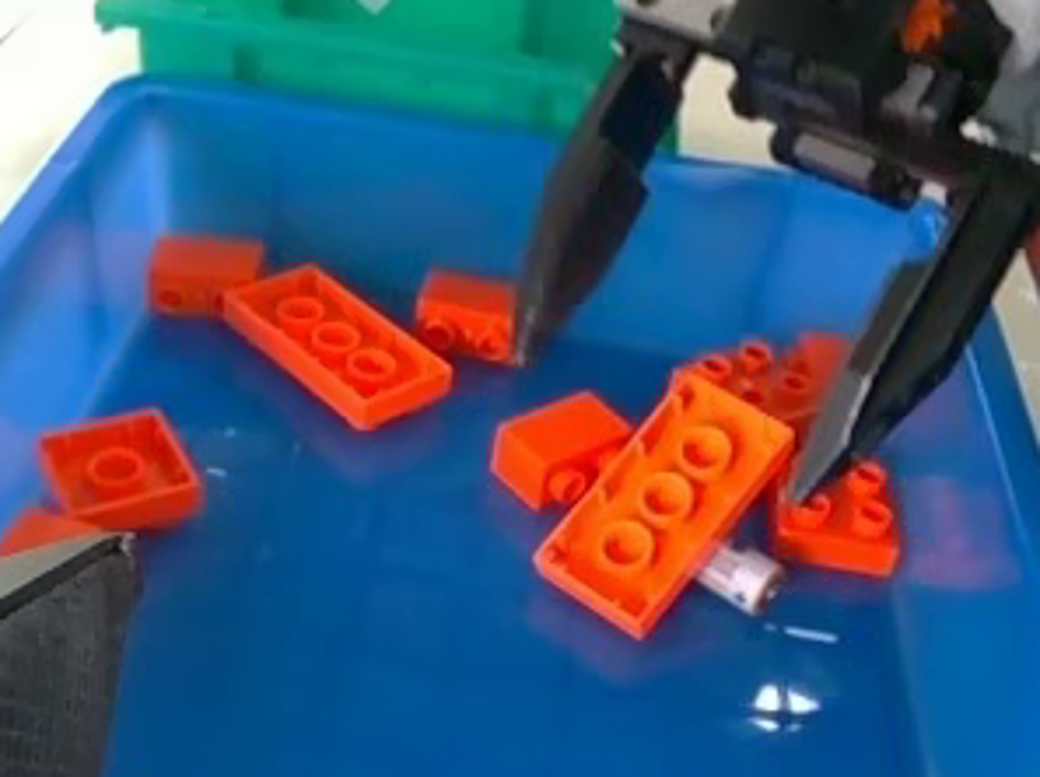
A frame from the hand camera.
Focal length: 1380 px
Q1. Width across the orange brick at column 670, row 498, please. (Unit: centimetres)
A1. approx. 3.2 centimeters

